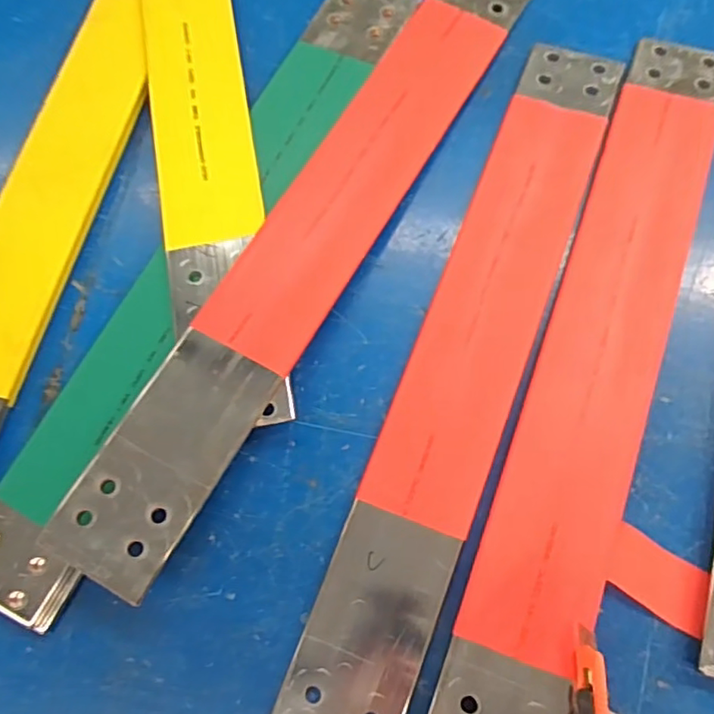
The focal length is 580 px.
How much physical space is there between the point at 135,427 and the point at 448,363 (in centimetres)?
27.7

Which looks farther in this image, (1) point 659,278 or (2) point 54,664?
(1) point 659,278

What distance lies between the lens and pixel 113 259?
602mm

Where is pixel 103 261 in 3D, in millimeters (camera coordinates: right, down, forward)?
(-257, -93, 601)

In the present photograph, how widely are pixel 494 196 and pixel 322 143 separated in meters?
0.18

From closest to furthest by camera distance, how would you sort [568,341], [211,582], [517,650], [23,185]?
[517,650]
[211,582]
[568,341]
[23,185]

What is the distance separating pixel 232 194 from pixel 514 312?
0.30 meters

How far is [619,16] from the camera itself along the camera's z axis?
2.322 ft

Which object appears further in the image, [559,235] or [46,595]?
[559,235]

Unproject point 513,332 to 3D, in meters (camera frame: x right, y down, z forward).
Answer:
(0.142, -0.019, 0.539)

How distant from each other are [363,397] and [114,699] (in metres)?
0.33

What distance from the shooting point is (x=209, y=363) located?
0.50m

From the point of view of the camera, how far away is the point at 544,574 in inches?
17.46

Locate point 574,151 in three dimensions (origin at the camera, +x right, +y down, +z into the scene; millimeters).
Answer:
(215, -198, 616)

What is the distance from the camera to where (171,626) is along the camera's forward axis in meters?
0.45

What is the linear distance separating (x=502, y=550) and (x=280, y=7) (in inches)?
25.64

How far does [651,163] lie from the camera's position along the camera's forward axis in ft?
1.97

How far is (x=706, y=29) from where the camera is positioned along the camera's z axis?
2.273 feet

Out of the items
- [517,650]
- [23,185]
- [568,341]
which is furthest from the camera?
[23,185]

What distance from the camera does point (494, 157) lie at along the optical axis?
0.62 m

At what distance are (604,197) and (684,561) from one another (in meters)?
0.34

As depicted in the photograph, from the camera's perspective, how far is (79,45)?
27.86 inches

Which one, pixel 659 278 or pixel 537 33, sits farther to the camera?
pixel 537 33
